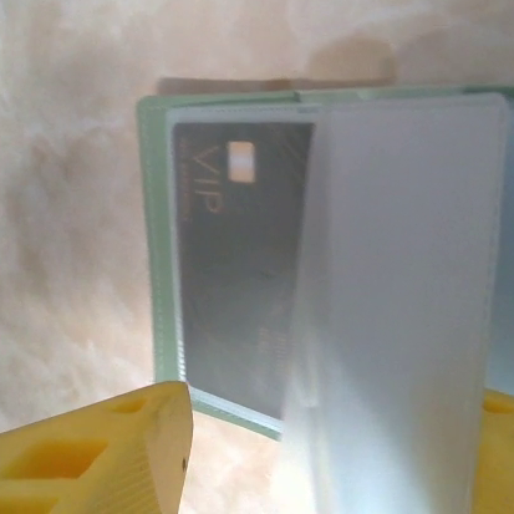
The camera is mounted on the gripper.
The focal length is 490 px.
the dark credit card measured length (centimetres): 8.4
